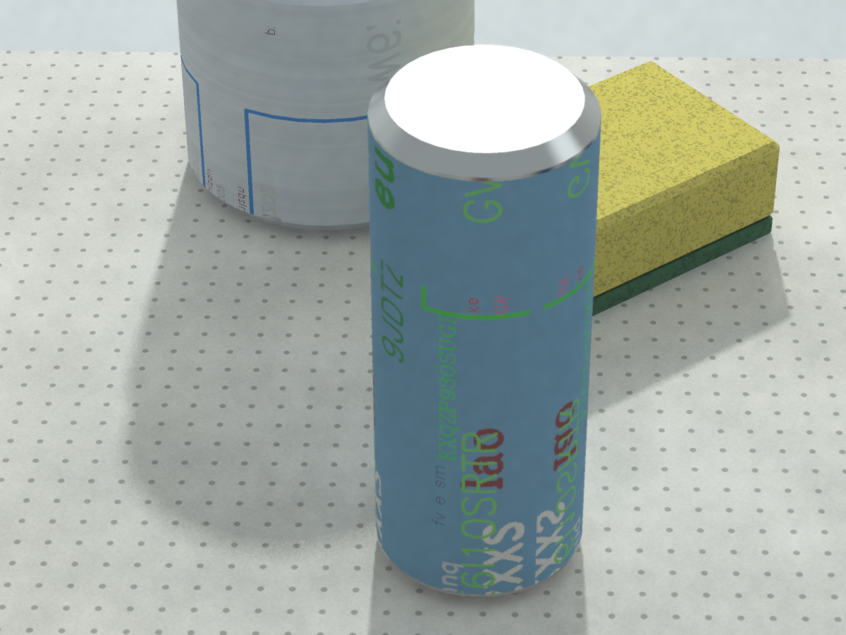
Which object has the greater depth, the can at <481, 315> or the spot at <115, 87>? The spot at <115, 87>.
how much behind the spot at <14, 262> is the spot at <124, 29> 134.3 cm.
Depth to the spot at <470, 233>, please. 55.6 cm.
